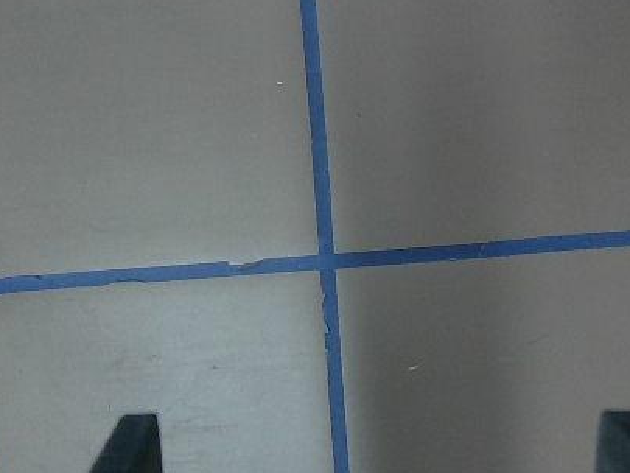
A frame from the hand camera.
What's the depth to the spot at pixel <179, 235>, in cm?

47.1 cm

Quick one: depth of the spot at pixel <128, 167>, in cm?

46.9 cm

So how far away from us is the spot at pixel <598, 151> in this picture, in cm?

45.5 cm

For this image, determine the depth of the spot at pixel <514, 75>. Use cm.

45.4 cm

